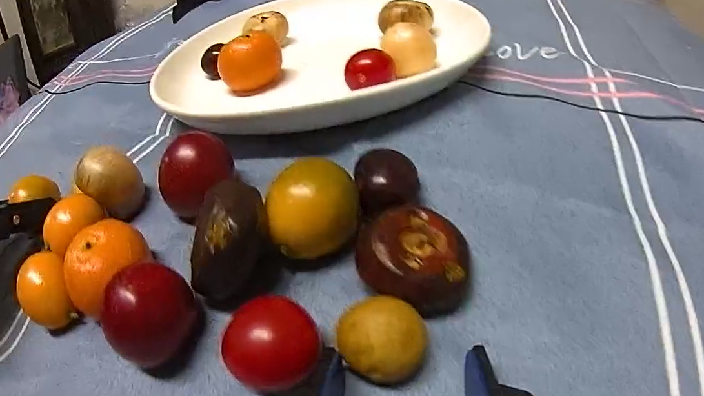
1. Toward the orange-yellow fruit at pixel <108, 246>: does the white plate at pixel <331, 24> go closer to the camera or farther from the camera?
closer
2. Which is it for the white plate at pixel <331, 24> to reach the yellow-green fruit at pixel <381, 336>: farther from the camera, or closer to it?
closer
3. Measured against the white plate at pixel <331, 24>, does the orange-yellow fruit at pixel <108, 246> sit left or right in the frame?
left
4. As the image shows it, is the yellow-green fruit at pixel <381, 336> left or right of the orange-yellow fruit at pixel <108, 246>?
right
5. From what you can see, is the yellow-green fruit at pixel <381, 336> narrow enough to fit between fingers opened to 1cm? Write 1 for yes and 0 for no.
0
